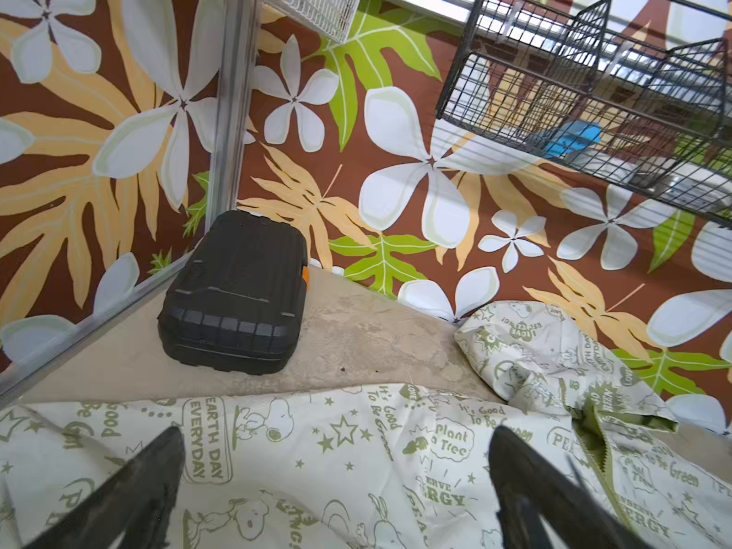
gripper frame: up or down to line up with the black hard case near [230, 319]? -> down
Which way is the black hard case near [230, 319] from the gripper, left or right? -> left
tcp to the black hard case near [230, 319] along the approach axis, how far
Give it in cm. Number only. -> 18.2
